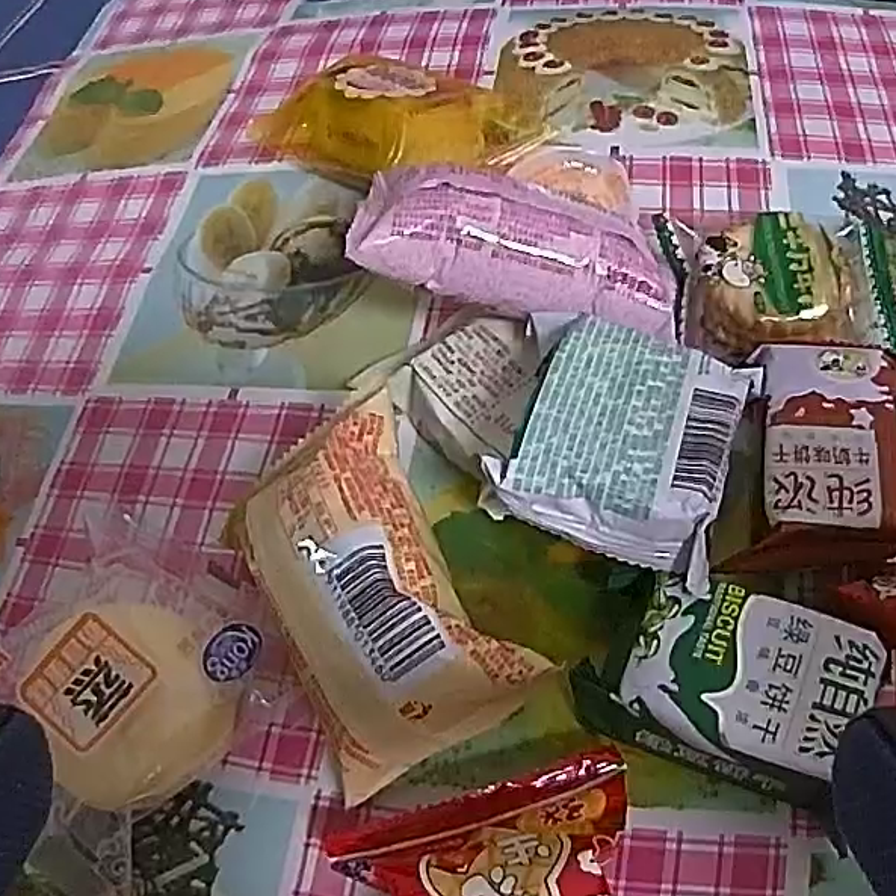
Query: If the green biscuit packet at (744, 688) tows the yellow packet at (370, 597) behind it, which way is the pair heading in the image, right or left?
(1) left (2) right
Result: 2
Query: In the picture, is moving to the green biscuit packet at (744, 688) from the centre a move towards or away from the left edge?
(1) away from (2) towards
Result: 1
